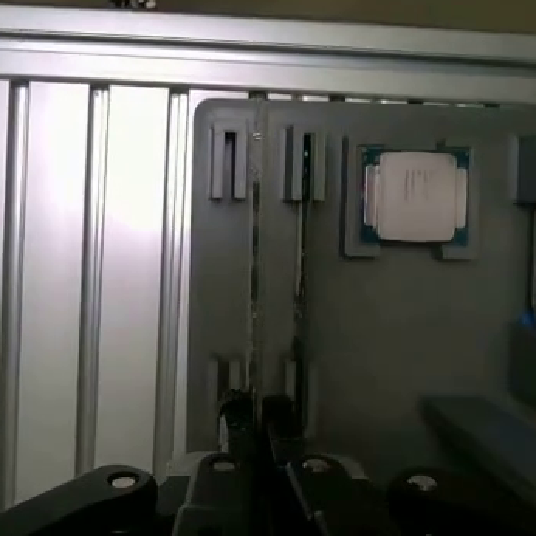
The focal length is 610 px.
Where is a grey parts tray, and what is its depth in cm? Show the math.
Location: (408, 321)
Edges: (191, 285), (526, 294)
Size in the image = √((526 − 191)² + (294 − 285)²) = 335 px
True size ≈ 16.7 cm
Distance = focal length × true size ÷ size in the image = 610 × 16.7 ÷ 335 = 30.4 cm
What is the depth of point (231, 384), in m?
0.291
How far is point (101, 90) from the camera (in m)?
0.305
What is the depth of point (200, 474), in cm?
10.5
